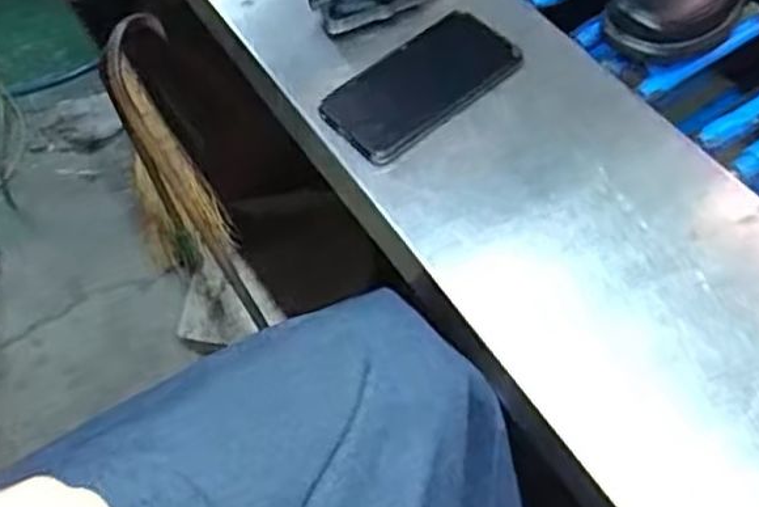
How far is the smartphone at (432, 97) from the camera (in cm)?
65.5
